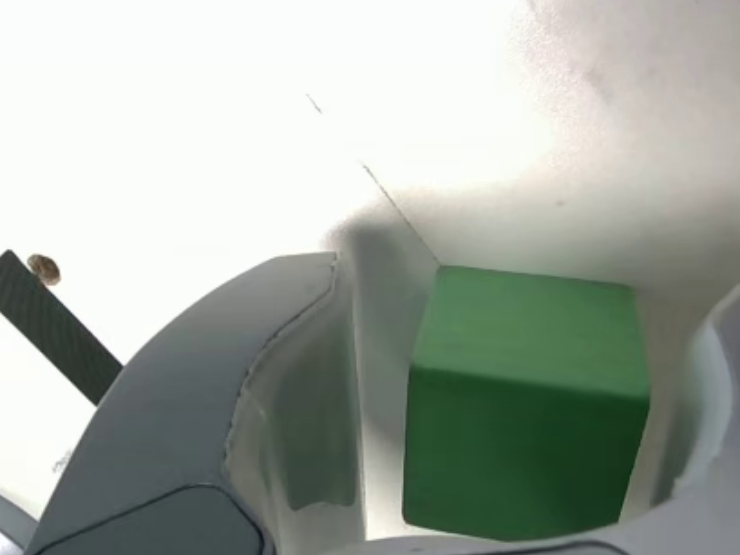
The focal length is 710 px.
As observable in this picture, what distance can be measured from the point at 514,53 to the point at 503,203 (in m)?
0.029

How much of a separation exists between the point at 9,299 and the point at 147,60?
8.3 centimetres

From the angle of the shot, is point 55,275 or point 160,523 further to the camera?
point 55,275

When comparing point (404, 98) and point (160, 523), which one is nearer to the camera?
point (160, 523)

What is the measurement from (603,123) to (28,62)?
0.121m

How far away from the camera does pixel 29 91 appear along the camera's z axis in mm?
157

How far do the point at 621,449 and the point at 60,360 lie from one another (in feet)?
0.495

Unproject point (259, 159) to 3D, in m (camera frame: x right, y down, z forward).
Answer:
(-0.024, -0.025, 0.153)

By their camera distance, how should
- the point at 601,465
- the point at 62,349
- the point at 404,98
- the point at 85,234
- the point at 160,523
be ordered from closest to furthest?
the point at 160,523 → the point at 601,465 → the point at 404,98 → the point at 85,234 → the point at 62,349

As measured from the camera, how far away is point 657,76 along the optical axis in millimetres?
129

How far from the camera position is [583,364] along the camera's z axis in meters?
0.122

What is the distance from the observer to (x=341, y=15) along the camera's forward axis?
0.135 m

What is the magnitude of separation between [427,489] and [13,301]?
0.415ft

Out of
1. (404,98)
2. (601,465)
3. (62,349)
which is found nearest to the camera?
(601,465)

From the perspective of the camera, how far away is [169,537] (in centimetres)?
6.7

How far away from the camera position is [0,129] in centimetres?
16.3

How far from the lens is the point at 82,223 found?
0.170 metres

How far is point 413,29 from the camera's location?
134 mm

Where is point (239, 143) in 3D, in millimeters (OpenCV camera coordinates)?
(-28, -28, 152)

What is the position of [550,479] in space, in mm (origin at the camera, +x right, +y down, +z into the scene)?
(32, 36, 123)

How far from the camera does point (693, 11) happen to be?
0.403ft

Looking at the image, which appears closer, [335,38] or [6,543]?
[335,38]

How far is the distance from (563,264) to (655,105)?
3.5cm
